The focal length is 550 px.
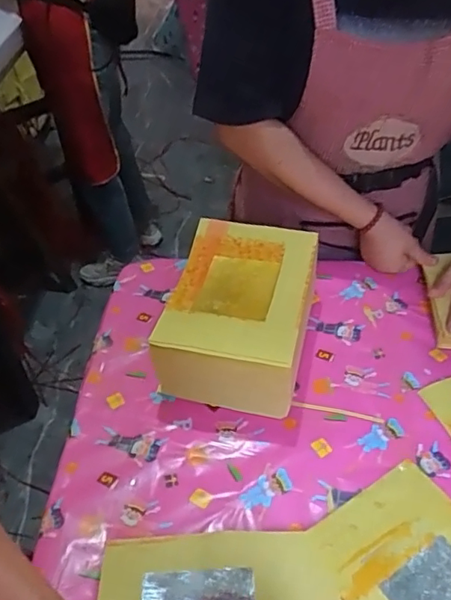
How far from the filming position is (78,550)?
1.828 feet

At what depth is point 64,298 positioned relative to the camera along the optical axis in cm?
192.0

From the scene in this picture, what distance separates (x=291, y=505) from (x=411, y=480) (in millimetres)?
136

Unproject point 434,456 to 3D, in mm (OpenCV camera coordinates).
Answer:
(236, 177, 614)

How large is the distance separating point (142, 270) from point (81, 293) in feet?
3.706

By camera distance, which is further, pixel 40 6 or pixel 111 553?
pixel 40 6

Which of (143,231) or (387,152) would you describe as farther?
(143,231)

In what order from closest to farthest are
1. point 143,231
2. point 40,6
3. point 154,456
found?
1. point 154,456
2. point 40,6
3. point 143,231

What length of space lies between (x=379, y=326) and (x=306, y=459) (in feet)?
0.780

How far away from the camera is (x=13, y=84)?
2438mm

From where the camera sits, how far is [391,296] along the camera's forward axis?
0.793m

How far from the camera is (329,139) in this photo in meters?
0.762

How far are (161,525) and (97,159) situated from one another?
4.464ft

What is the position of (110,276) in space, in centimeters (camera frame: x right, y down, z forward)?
(-39.6, -7.9, 192.1)

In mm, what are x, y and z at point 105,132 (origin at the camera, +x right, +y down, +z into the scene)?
(-346, -485, 1629)

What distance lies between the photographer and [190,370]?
0.645 metres

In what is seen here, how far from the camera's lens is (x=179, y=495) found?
23.56 inches

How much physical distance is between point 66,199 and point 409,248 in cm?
142.4

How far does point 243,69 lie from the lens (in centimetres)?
88.2

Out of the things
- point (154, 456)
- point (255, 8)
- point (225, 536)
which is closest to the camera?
point (225, 536)

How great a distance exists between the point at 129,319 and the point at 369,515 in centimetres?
40.9

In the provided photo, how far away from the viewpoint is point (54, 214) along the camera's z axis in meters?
1.911

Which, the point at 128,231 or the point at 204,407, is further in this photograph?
the point at 128,231
